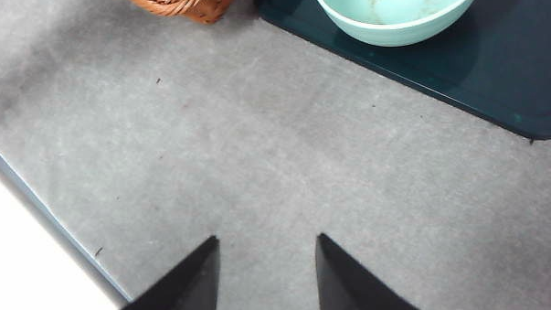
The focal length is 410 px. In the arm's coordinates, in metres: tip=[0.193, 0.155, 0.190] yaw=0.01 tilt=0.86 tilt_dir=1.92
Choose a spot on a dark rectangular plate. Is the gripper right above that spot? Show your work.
Dark rectangular plate: pixel (487, 66)
Spot straight below the gripper: (358, 297)
Offset right in the picture ≈ 0.102 m
Offset up in the picture ≈ 0.149 m
Picture right, in the arm's axes = (cos(yaw), sin(yaw)) = (cos(0.01), sin(0.01)) = (1.000, 0.010)
Picture up, in the arm's axes = (-sin(yaw), cos(yaw)) = (-0.010, 1.000)
Move = offset right * picture right + offset up * picture up = 0.102 * (1.000, 0.010) + 0.149 * (-0.010, 1.000) = (0.101, 0.150) m
Target = tip + move = (0.193, 0.155) + (0.101, 0.150) = (0.294, 0.305) m
Length of the move = sqrt(0.101^2 + 0.150^2) = 0.181 m
Lined up (within 0.02 m)? 0.181 >= 0.02, so no
